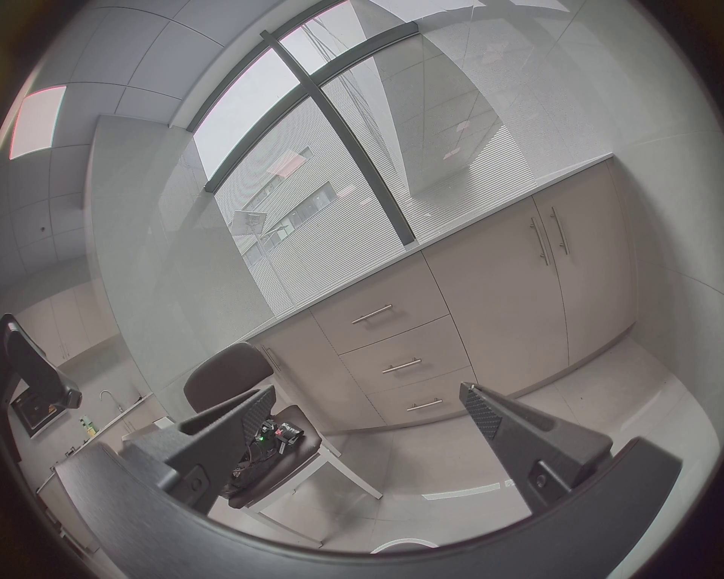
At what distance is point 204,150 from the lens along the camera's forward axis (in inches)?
46.62

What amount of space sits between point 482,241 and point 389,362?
50.7cm

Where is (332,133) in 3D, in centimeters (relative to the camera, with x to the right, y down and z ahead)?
(-17.4, -88.5, 91.1)

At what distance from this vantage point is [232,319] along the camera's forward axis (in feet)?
3.81

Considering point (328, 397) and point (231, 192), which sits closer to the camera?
point (328, 397)

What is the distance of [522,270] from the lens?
47.0 centimetres

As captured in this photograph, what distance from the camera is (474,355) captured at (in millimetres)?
588

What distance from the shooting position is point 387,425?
799 mm

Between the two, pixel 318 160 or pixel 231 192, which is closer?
pixel 318 160

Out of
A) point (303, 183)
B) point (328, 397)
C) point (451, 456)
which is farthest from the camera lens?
point (303, 183)

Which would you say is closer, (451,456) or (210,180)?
(451,456)

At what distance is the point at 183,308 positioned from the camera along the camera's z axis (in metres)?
0.89

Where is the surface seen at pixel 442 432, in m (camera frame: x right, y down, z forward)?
(0.359, 0.639, 0.719)

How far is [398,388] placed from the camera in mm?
711

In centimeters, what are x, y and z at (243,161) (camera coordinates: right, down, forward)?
(-88.0, -94.6, 113.8)

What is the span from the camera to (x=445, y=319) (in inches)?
22.84

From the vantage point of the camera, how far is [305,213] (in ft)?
3.65

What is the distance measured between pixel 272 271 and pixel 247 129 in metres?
1.08

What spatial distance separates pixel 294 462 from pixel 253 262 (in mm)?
1334

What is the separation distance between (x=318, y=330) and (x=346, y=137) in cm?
97.1

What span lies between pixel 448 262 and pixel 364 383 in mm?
562

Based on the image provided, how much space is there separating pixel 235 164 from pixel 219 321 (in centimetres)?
118.0

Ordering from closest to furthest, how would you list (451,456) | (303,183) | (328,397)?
1. (451,456)
2. (328,397)
3. (303,183)
